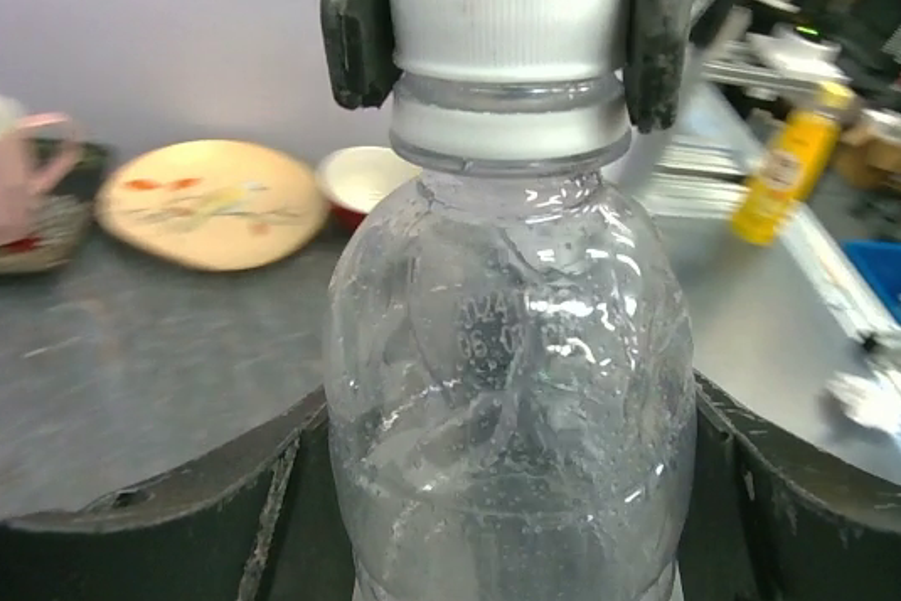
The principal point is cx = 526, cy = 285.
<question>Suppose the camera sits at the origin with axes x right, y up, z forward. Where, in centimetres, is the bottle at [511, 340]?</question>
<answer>(-0.2, -0.7, 8.7)</answer>
